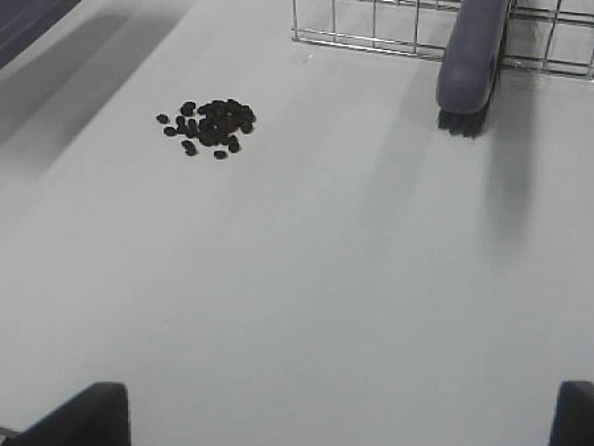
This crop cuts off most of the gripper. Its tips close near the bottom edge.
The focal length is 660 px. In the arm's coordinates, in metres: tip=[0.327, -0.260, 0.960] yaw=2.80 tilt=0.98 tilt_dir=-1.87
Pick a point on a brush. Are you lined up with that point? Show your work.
Brush: pixel (471, 42)
Where the gripper would land, going straight down: below the picture
Error right in the picture ≈ 0.069 m
Error up in the picture ≈ 0.252 m
Picture right, in the arm's axes = (cos(yaw), sin(yaw)) = (cos(2.80), sin(2.80)) = (-0.942, 0.335)
Picture up, in the arm's axes = (-sin(yaw), cos(yaw)) = (-0.335, -0.942)
Move = error right · picture right + error up · picture up = 0.069 · (-0.942, 0.335) + 0.252 · (-0.335, -0.942) = (-0.149, -0.214) m
New position = tip + move = (0.327, -0.260) + (-0.149, -0.214) = (0.178, -0.474) m
Length of the move = √((-0.149)² + (-0.214)²) = 0.261 m
Lined up (within 0.02 m)? 0.261 ≥ 0.02, so no
